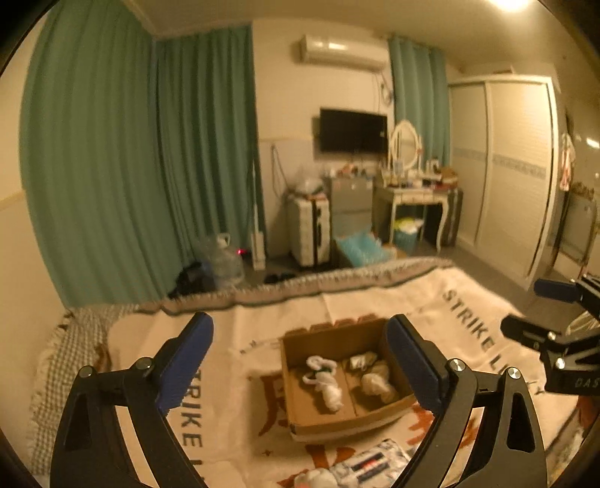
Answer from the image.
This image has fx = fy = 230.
1. is the camera less than 0.9 feet away from the white rolled sock near (326, 379)
Yes or no?
no
2. How far back from the lens is the cream blanket near (262, 322)? Round it. Say it as you would aloud.
two feet
3. The spot at pixel (306, 196) and the spot at pixel (221, 393): which of them is farther from the lens?
the spot at pixel (306, 196)
4. Is the camera more than 3 feet away from the spot at pixel (239, 85)? Yes or no?
yes
5. At what distance from the camera does the spot at pixel (410, 244) appear? Round it. Say it as you would aloud.
seven feet
6. Would the spot at pixel (135, 336) be farther from the viewpoint than the spot at pixel (322, 160)? Yes or no?
no
7. What's the spatial distance between the white rolled sock near (326, 379) and the spot at pixel (239, 85)? Round it. Say it as you would aloud.
seven feet
8. Say whether the spot at pixel (453, 197) is located less than 3 feet from the camera that shot this. Yes or no?
no
